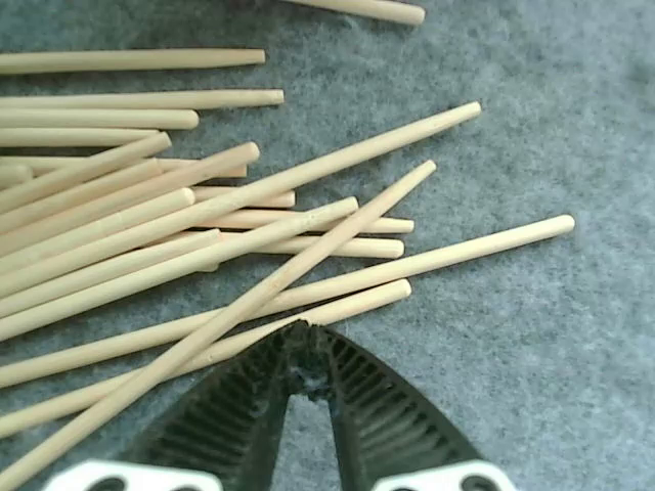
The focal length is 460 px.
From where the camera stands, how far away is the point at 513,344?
144 mm

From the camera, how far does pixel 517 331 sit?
145mm

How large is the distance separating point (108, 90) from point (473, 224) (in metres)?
0.12

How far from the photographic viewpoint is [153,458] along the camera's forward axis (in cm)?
7.8

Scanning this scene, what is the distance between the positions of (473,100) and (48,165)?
0.435ft

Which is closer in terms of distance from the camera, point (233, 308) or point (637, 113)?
point (233, 308)

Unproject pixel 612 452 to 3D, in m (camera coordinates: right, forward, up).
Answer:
(0.084, 0.142, -0.064)

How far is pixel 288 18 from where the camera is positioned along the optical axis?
15.4cm

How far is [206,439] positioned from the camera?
0.275 feet

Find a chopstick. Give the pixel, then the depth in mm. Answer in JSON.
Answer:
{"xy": [358, 301], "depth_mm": 138}

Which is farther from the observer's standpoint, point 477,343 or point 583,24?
point 583,24

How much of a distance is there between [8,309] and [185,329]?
46 millimetres

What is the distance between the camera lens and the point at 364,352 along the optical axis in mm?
111

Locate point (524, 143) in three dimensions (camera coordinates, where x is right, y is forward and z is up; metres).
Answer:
(0.062, 0.155, 0.034)

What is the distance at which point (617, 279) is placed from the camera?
0.15 metres

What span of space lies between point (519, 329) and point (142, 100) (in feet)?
0.44

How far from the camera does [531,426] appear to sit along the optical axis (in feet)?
0.46
